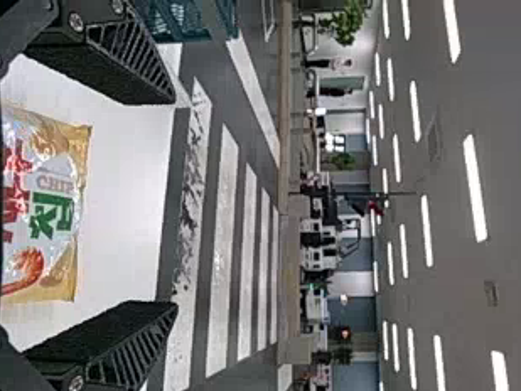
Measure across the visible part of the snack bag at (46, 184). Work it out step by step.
Real size ≈ 17.1 cm
Endpoints: (46, 118), (46, 299)
Size in the image = 299 - 118 = 181 px
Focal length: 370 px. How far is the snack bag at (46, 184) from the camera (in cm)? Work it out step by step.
Depth = focal length · real size / size in the image = 370 · 17.1 / 181 = 35.0 cm
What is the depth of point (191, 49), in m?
2.776
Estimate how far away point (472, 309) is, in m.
4.443
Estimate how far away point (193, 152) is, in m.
2.751
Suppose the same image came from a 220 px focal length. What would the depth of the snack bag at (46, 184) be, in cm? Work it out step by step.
Depth = focal length · real size / size in the image = 220 · 17.1 / 181 = 20.8 cm
